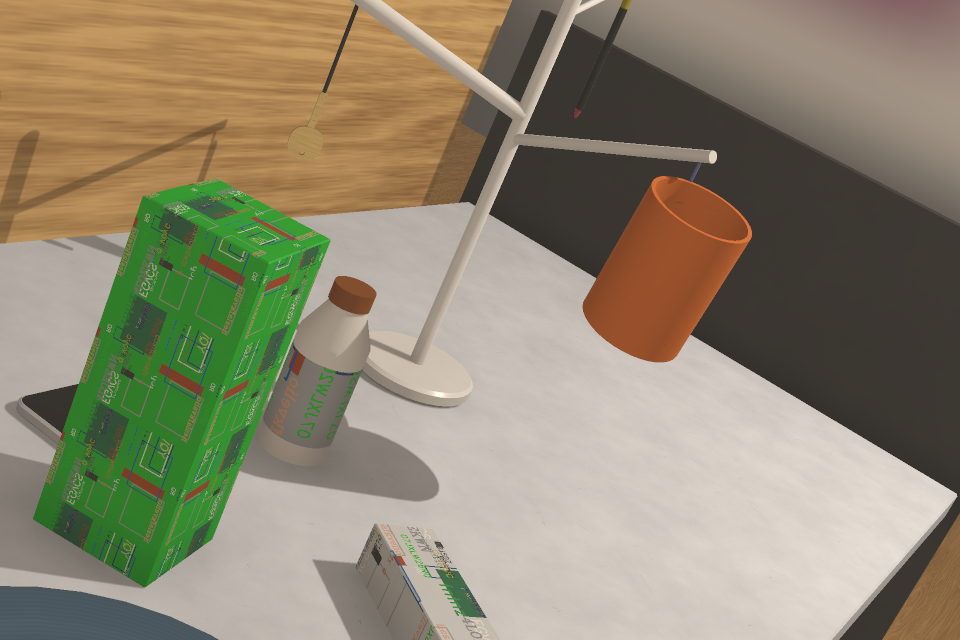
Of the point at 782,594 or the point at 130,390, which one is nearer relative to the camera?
the point at 130,390

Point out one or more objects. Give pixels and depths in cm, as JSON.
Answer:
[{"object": "box", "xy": [178, 375], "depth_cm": 73.4}, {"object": "bottle", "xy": [319, 376], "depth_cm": 93.6}]

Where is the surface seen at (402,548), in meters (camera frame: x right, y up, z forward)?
(-0.047, -0.139, 0.848)

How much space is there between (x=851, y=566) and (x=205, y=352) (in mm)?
677

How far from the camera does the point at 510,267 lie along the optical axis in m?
1.548

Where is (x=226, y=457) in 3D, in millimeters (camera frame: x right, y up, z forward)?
(-143, -78, 789)

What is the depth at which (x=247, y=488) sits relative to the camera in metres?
0.908

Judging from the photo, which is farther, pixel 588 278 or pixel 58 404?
pixel 588 278

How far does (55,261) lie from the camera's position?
1098mm

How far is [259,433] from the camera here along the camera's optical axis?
97.0cm

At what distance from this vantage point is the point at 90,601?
713 millimetres

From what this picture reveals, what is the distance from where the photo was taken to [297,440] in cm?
95.4

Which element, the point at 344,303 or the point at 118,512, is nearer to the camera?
the point at 118,512

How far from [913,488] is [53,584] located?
95.7 centimetres

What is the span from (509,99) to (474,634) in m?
0.453

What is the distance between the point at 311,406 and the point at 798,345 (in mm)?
748

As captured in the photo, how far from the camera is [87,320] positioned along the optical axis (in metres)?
1.030

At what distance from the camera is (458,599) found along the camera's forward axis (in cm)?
82.2
